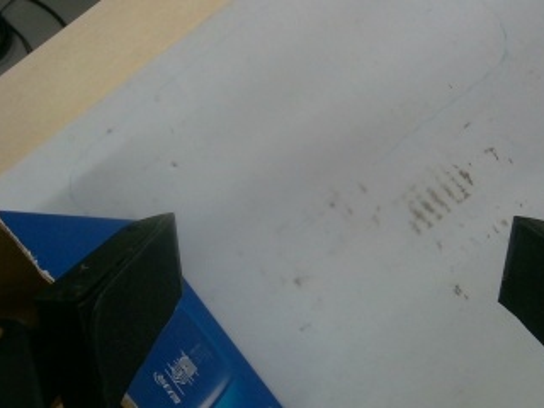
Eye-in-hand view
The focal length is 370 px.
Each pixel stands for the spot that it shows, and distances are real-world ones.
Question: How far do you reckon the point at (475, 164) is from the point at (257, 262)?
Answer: about 218 mm

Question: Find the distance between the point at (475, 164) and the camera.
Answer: about 323 mm

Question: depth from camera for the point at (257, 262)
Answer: about 336 mm

